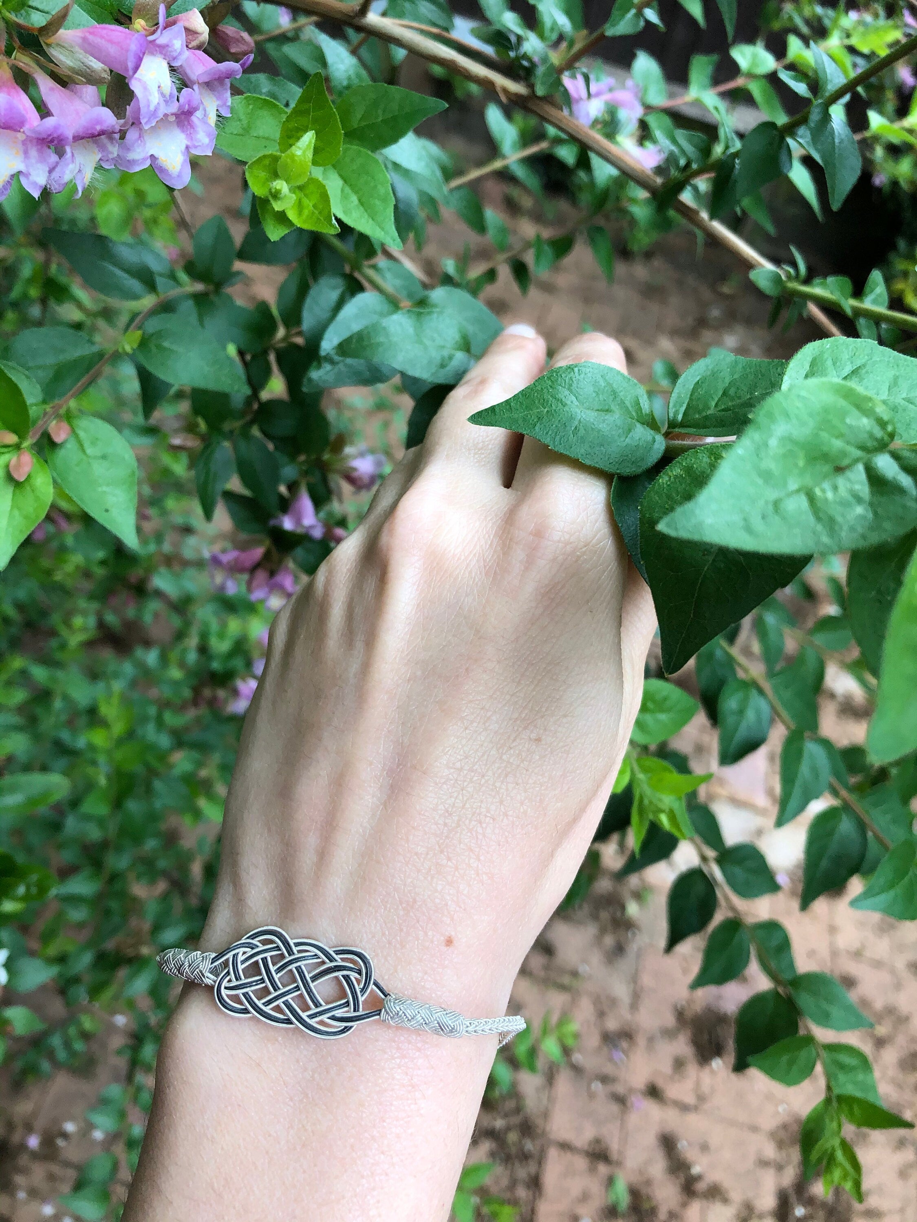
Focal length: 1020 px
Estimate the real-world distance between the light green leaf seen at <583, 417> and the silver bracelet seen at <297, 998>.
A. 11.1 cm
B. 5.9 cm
A.
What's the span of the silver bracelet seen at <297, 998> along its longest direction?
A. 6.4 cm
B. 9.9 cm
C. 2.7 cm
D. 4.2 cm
A.
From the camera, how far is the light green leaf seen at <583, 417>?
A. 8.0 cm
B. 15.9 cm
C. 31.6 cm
B.
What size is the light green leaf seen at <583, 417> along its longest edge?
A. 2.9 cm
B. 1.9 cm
A.
